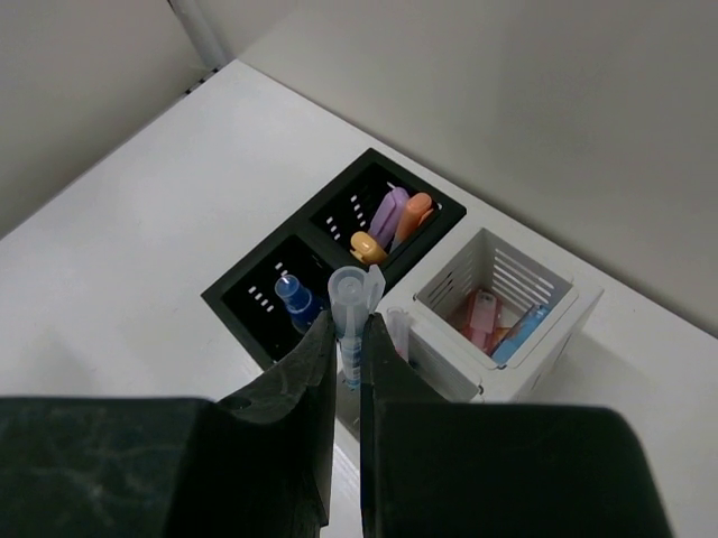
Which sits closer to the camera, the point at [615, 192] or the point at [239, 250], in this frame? the point at [615, 192]
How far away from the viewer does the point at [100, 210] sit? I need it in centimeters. It's 59.7 cm away.
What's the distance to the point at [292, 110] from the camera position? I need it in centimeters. It's about 61.9 cm away.
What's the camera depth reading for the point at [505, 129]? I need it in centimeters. Roughly 38.2 cm.
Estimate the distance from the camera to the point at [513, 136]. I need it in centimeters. That's 38.1 cm.
